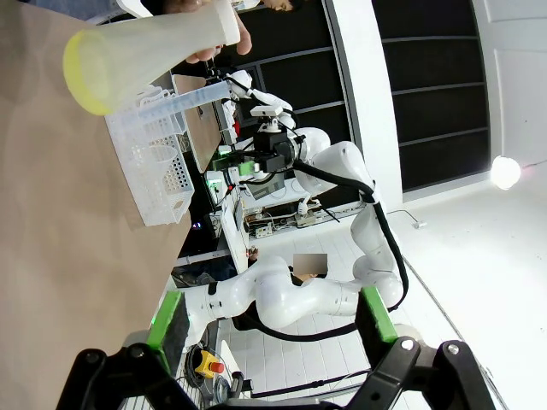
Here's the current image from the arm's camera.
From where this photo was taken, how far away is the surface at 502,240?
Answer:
327 cm
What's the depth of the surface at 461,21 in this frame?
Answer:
369 cm
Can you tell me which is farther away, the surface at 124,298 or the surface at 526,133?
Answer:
the surface at 526,133
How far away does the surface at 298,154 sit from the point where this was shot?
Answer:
73 cm
